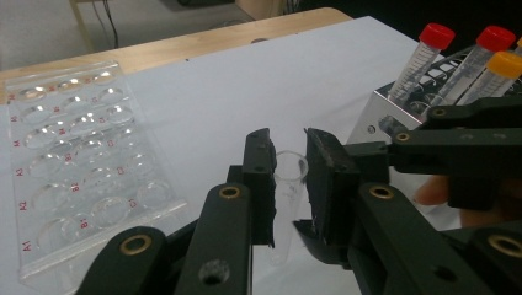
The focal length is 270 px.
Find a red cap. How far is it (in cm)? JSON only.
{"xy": [437, 36], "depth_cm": 19.4}
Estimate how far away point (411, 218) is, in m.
0.061
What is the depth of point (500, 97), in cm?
10.4
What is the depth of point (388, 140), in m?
0.248
